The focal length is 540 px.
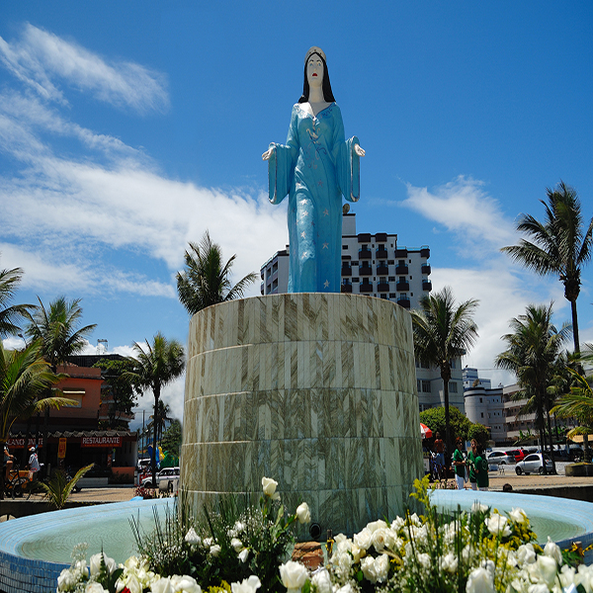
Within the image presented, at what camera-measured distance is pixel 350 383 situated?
6840 millimetres

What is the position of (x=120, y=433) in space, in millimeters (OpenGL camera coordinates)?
(-11102, -8614, -33938)

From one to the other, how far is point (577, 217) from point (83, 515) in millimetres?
22419

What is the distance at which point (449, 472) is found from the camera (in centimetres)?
2267

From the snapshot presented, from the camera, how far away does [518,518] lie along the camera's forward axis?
3.08m

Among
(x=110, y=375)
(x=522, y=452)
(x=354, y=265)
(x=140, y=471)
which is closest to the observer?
(x=140, y=471)

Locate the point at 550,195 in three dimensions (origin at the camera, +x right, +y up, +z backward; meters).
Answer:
(11.58, 4.61, -24.53)

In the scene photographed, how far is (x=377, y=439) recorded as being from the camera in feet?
22.3

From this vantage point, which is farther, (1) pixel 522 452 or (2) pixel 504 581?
(1) pixel 522 452

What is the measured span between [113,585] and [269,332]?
4.33m

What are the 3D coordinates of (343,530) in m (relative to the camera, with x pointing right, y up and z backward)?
(0.55, -2.75, -6.35)

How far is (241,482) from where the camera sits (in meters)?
6.60

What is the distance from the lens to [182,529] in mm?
3604

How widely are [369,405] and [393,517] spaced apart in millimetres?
1360

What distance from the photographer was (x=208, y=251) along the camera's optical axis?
78.7 ft

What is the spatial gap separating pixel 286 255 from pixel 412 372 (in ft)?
177

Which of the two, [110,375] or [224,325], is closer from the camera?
[224,325]

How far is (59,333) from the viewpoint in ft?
92.8

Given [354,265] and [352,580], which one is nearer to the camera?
[352,580]

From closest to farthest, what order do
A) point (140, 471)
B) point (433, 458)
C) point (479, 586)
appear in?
1. point (479, 586)
2. point (433, 458)
3. point (140, 471)

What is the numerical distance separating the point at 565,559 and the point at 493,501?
7819 mm

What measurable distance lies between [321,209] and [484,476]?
7.98 meters

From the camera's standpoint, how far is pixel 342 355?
6922 mm
